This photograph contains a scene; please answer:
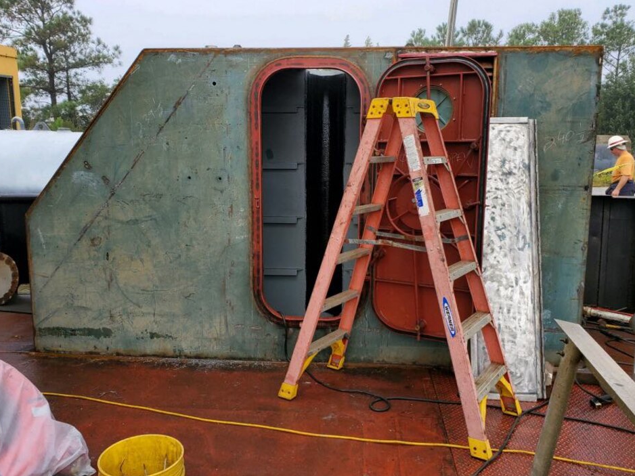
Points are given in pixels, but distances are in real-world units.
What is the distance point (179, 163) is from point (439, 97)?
1.85 metres

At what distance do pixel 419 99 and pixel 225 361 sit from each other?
2332 mm

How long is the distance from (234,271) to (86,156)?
1.36m

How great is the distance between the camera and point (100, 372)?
3800 mm

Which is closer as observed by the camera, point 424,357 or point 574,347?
point 574,347

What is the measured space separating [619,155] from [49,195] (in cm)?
692

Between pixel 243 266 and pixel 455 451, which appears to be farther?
pixel 243 266

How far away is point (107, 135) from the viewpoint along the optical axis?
12.6 feet

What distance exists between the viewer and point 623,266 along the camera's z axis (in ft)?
17.3

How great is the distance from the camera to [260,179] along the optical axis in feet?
12.3

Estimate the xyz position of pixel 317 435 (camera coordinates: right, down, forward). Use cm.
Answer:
(0, 111, 297)

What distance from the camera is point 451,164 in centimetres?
347

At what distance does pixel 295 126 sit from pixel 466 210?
5.71 ft

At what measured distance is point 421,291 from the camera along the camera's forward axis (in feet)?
12.0

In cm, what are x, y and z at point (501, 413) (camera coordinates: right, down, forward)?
(112, 107, 322)

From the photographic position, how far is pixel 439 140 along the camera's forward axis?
10.1ft

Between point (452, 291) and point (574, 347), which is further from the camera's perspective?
point (452, 291)

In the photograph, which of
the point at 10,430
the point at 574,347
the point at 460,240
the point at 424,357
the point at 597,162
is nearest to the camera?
the point at 574,347

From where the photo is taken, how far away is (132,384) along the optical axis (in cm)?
361

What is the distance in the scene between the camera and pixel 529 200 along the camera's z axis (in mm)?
3434

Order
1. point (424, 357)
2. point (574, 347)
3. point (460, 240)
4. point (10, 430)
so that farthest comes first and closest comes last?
point (424, 357)
point (460, 240)
point (10, 430)
point (574, 347)

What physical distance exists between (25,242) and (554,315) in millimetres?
5037

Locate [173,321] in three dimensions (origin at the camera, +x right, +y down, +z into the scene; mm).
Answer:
(-1076, 623, 3969)
